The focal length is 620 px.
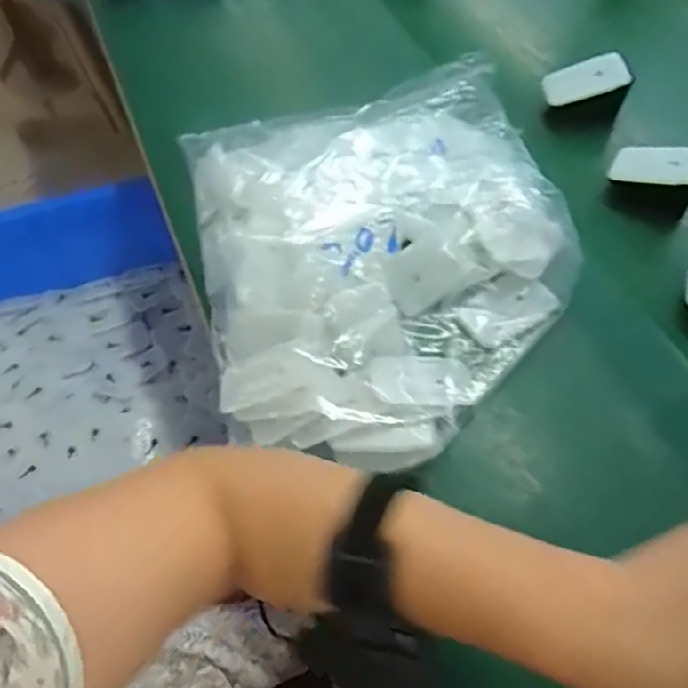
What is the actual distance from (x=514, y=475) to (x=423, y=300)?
0.137 metres

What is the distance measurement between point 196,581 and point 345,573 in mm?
72

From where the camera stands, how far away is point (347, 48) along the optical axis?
0.782 m

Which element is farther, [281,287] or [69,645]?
[281,287]

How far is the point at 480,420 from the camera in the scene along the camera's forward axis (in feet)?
1.362

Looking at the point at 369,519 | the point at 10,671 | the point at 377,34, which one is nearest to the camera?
the point at 10,671

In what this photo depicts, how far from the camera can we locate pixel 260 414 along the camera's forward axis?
0.410 metres

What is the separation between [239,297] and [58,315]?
1.387 ft

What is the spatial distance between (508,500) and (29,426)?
1.704 feet

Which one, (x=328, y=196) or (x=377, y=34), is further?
(x=377, y=34)

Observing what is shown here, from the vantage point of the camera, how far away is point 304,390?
405 millimetres

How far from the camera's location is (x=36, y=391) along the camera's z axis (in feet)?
2.272

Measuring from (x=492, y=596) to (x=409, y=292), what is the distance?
235 millimetres

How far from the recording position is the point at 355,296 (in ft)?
1.376

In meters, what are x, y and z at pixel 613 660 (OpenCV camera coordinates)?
(0.105, 0.122, 0.239)

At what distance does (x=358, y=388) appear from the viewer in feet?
1.321

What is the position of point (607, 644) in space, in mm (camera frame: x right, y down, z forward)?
(103, 118, 241)

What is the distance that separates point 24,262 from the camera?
75.9 centimetres

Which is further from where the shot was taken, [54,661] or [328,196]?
[328,196]

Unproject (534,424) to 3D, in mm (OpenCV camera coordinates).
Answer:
(128, 54, 414)

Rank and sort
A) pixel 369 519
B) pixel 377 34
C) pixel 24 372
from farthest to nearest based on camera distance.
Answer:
pixel 377 34, pixel 24 372, pixel 369 519

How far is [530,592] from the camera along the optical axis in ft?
0.855

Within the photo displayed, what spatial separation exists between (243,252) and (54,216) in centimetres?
38.1
